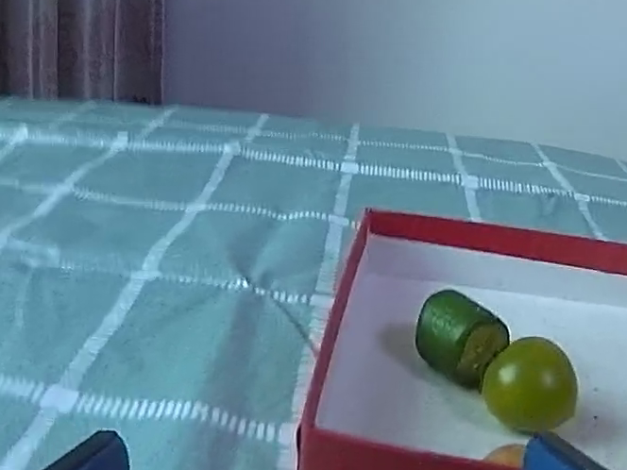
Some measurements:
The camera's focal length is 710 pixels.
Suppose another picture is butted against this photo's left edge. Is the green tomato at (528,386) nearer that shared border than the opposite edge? No.
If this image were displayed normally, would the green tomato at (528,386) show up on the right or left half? Right.
